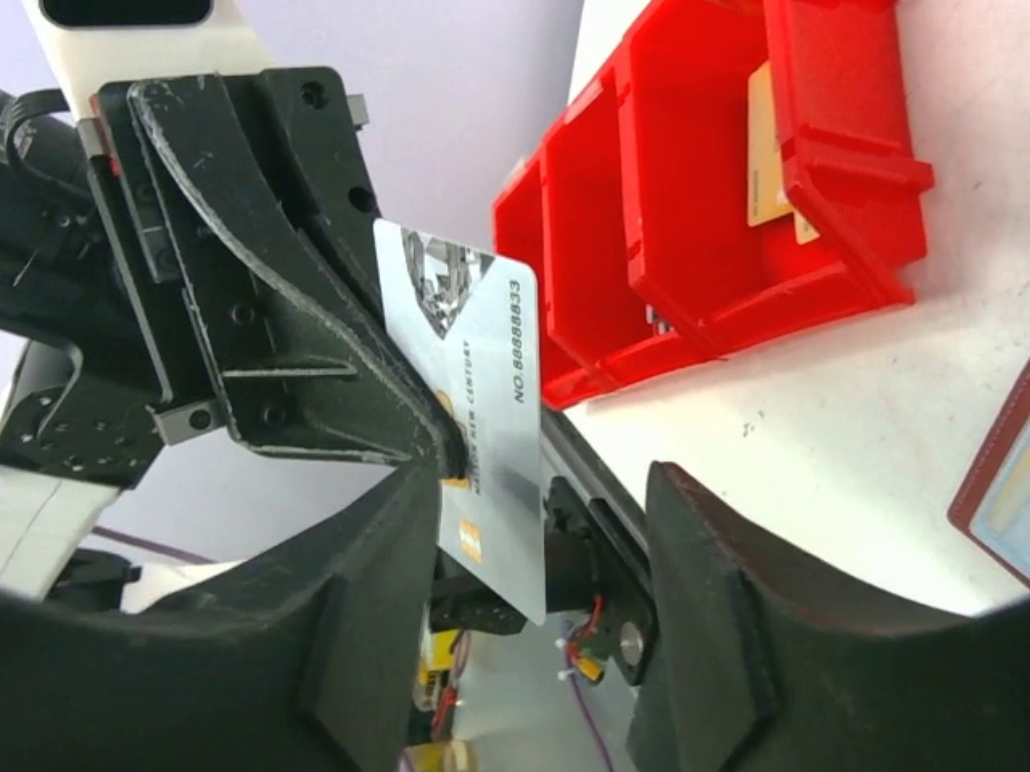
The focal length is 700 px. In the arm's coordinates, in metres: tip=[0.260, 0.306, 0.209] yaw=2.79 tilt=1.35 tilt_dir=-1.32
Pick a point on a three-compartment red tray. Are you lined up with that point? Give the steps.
Three-compartment red tray: pixel (676, 285)
Going straight down, the gripper lands at: (540, 470)
Error right in the picture ~ -0.167 m (measured parallel to the ground, though from here the point appears right of the landing spot)
Error up in the picture ~ 0.084 m
Picture right, in the arm's axes = (cos(yaw), sin(yaw)) = (cos(2.79), sin(2.79)) = (-0.939, 0.344)
Picture up, in the arm's axes = (-sin(yaw), cos(yaw)) = (-0.344, -0.939)
Move = error right * picture right + error up * picture up = -0.167 * (-0.939, 0.344) + 0.084 * (-0.344, -0.939) = (0.128, -0.136) m
Target = tip + move = (0.260, 0.306) + (0.128, -0.136) = (0.388, 0.170) m
Distance to move = sqrt(0.128**2 + (-0.136)**2) = 0.187 m
Lined up (within 0.02 m)? 0.187 >= 0.02, so no
